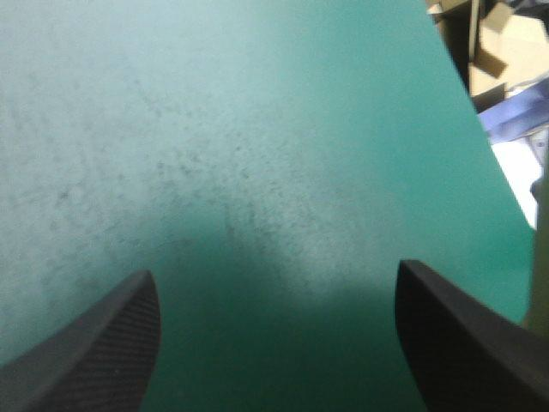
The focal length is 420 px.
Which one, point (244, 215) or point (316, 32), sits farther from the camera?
point (316, 32)

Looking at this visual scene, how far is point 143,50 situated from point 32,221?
6.10 inches

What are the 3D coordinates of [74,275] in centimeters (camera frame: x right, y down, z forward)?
(-11.0, 5.1, 24.0)

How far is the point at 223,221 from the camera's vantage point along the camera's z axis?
1.027ft

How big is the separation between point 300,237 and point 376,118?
206mm

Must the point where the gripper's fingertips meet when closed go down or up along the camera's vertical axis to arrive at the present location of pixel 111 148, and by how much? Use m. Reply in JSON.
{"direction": "up", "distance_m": 0.056}

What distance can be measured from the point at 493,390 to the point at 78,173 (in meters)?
0.251

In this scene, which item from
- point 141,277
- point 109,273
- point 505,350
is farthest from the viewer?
point 109,273

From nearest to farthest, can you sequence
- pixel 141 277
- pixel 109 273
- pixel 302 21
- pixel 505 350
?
pixel 505 350 < pixel 141 277 < pixel 109 273 < pixel 302 21

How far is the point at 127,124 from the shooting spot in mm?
296

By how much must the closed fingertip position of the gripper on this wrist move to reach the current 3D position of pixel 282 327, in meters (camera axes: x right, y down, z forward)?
(0.007, 0.073, 0.191)

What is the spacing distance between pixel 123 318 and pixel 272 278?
0.233m

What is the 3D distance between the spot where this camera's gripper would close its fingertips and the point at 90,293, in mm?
163

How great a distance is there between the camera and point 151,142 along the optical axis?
30.1 centimetres

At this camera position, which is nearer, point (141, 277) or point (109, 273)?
point (141, 277)

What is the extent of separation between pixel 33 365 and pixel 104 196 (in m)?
0.206

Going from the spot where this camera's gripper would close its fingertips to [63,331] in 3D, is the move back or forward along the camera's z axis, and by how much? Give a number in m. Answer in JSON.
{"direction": "back", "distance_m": 0.034}

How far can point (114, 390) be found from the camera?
9.0 centimetres

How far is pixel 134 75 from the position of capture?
1.027ft

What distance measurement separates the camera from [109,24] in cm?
31.5

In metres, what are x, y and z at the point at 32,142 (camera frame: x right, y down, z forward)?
(-0.142, -0.026, 0.255)

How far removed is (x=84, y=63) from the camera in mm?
292

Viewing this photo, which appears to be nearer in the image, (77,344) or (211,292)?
(77,344)

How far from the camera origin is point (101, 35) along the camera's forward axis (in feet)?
1.010

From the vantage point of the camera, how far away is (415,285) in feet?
0.340

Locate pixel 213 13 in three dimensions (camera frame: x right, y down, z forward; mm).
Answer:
(-52, -156, 387)
